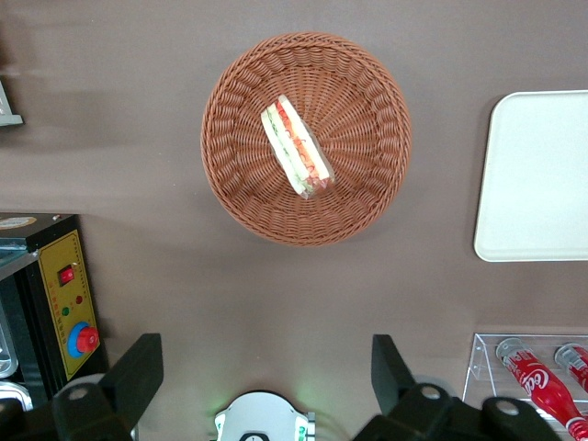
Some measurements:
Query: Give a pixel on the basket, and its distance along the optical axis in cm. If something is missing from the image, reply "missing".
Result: (368, 174), 54.6 cm
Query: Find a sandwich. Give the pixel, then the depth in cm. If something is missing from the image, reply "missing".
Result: (297, 148), 45.9 cm
